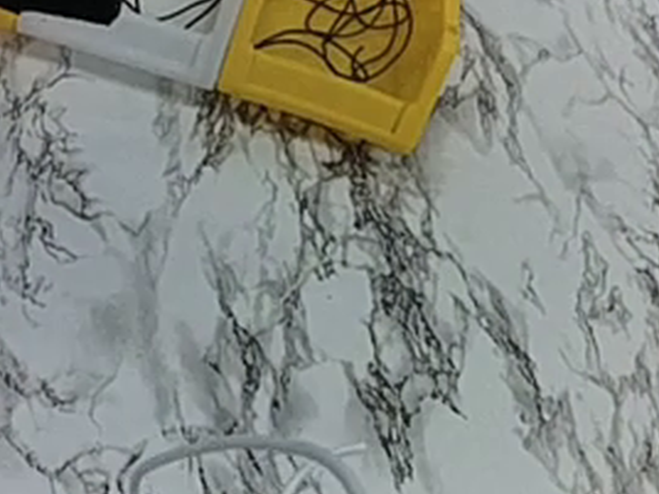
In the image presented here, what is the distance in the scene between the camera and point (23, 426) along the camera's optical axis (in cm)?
38.3

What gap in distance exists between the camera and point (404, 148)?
1.601 feet

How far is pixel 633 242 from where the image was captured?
21.60 inches

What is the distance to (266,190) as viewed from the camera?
1.575 feet

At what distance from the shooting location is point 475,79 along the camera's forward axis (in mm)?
570

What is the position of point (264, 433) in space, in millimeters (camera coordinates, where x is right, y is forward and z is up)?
(-33, 418, -93)

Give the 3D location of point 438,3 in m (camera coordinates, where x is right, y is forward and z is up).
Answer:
(0.065, 0.491, 0.146)

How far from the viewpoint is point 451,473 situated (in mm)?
438

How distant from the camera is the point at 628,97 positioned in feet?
2.01

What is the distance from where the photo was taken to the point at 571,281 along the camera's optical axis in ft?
1.70

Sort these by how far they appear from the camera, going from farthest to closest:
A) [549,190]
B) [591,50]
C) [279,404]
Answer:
1. [591,50]
2. [549,190]
3. [279,404]

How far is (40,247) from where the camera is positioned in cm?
42.5

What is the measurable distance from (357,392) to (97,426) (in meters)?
0.14

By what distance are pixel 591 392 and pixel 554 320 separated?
4.9cm

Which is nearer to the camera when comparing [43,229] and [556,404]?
[43,229]

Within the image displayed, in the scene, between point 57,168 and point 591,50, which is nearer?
point 57,168

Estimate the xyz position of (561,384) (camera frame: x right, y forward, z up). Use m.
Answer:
(0.137, 0.484, -0.081)

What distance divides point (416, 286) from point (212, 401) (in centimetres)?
13.8

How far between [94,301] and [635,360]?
327 millimetres

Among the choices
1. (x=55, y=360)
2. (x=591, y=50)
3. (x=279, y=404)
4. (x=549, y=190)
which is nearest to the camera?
(x=55, y=360)

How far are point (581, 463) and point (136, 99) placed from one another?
0.33m

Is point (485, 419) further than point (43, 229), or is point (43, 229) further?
point (485, 419)

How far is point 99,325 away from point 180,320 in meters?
0.04
